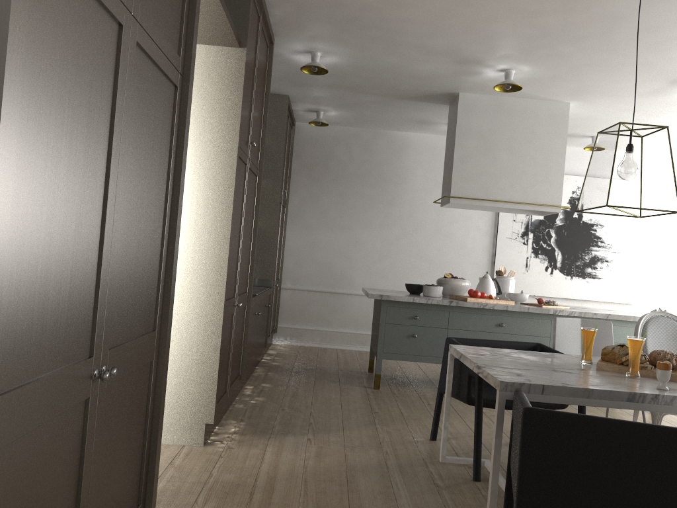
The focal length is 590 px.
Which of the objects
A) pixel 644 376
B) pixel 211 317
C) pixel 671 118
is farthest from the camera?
pixel 671 118

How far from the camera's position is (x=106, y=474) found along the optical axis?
1.49 m

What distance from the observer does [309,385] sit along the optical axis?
4.37 m

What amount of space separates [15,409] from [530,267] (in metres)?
5.89

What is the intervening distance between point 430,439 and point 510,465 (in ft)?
4.04

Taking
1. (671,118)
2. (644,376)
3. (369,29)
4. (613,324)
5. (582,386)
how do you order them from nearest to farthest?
1. (582,386)
2. (644,376)
3. (369,29)
4. (613,324)
5. (671,118)

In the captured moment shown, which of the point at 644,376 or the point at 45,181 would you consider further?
the point at 644,376

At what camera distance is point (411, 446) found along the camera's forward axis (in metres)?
3.12

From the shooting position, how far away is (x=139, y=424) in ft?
5.70

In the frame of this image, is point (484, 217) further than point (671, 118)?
Yes

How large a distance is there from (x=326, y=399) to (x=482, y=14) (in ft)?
8.47

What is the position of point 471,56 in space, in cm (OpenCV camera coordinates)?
(89, -131, 390)

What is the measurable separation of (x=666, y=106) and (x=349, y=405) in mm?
3396

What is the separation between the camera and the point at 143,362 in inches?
66.7

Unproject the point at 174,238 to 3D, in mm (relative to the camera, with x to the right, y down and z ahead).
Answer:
(-517, -49, 1844)

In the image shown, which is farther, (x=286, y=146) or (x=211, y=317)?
(x=286, y=146)

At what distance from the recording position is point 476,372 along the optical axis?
2.38 m

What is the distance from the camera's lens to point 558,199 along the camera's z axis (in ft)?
15.5

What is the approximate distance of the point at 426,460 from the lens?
2.91 meters

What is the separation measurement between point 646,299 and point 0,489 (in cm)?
661

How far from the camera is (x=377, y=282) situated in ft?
20.6

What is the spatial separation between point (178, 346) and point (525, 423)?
1.76 meters

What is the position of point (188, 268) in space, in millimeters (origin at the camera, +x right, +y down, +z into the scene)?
(-722, 69, 2828)
